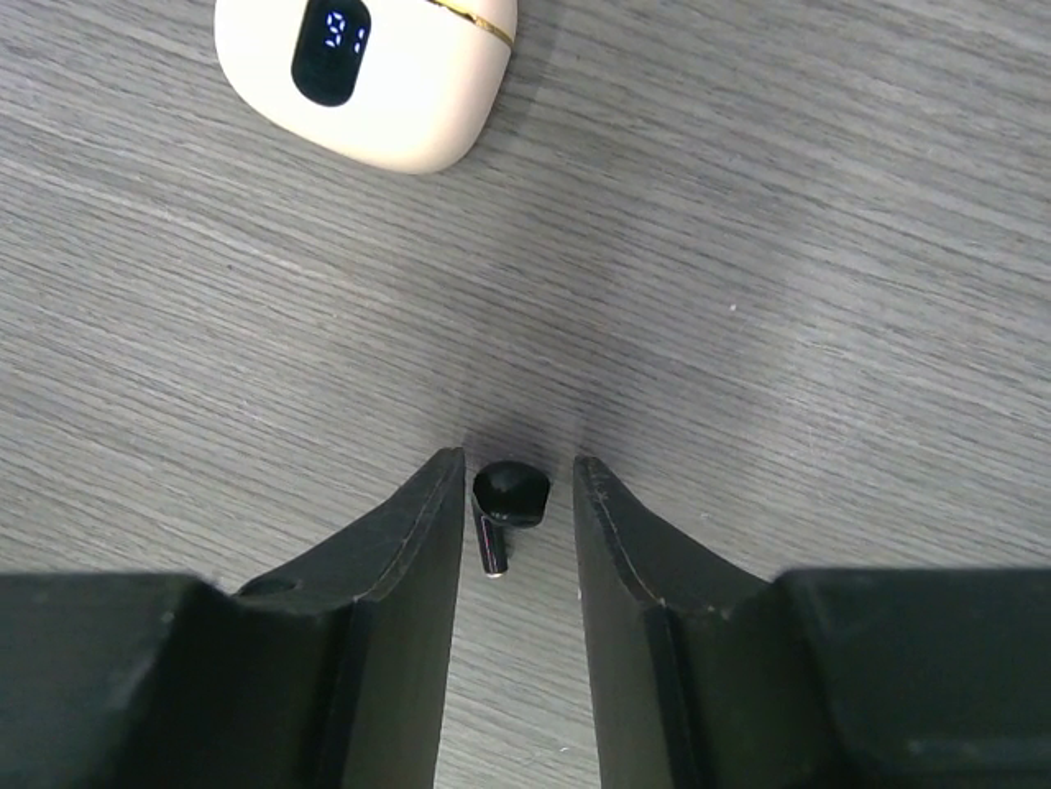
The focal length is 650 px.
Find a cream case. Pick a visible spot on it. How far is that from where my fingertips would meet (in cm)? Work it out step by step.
Where the fingertips would meet: pixel (515, 471), depth ≈ 14.9 cm
Cream case: pixel (413, 99), depth ≈ 11.2 cm
Ahead = object depth − fingertip depth = 11.2 − 14.9 = -3.7 cm
Right of the fingertips ≈ -1.7 cm
Down from the fingertips ≈ -6.9 cm
Straight-line distance = √(ahead² + right² + down²) = √((-3.7)² + (-1.7)² + (-6.9)²) = 8.0 cm
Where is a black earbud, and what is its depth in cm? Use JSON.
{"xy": [506, 490], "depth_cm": 14.9}
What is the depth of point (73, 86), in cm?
14.1
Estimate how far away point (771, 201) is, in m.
0.130
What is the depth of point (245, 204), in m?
0.143
